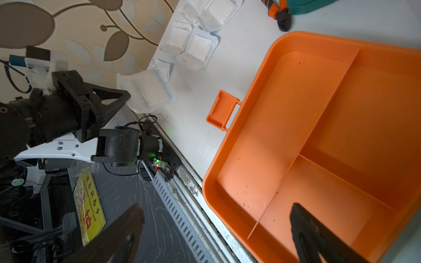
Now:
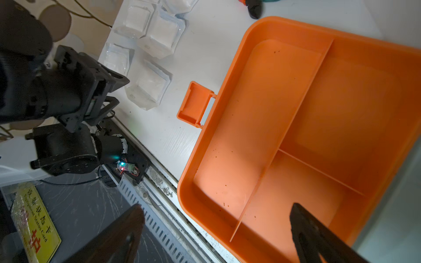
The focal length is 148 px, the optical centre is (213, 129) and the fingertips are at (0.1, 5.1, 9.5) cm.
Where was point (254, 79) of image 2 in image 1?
[280, 87]
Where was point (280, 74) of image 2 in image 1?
[306, 84]
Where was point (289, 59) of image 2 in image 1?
[317, 69]
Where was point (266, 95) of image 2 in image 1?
[291, 103]
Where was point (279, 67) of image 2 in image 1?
[306, 77]
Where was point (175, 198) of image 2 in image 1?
[200, 196]
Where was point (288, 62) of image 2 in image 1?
[314, 72]
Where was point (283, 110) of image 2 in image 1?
[307, 118]
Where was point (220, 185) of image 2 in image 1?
[241, 186]
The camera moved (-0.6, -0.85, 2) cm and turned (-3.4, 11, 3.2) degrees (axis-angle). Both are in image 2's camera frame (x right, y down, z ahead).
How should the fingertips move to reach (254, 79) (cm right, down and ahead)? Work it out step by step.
In image 1: (280, 87)
Lens distortion: small
With the camera's turn undone = (280, 87) rotated by (3.4, -11, -3.2) degrees = (247, 78)
Shift in x = 247 − 254 = -7 px, too small to triangulate
Depth ≈ 21.9 cm
Right of the camera ≈ 6.1 cm
Down from the camera ≈ -6.9 cm
Offset = (right, down, depth) − fingertips = (6.1, -6.9, 21.9) − (0.1, 5.1, 9.5) = (6.0, -12.0, 12.4) cm
Would the fingertips close on that exact spot? no
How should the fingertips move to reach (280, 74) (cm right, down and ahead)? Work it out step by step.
In image 1: (306, 84)
Lens distortion: small
With the camera's turn undone = (306, 84) rotated by (3.4, -11, -3.2) degrees = (269, 75)
Shift in x = 269 − 280 = -11 px
Pixels from centre = 269 − 213 = 56 px
Depth = (focal length × move right − pixels from centre × move ahead) ÷ shift = (148 × (-0.6) − 56 × 2) ÷ (-11) = (-88.8 − 112) ÷ (-11) = -200.8 ÷ (-11) = 18.3 cm
Right of the camera ≈ 8.3 cm
Down from the camera ≈ -6.3 cm
Offset = (right, down, depth) − fingertips = (8.3, -6.3, 18.3) − (0.1, 5.1, 9.5) = (8.2, -11.4, 8.8) cm
Would the fingertips close on that exact spot? no
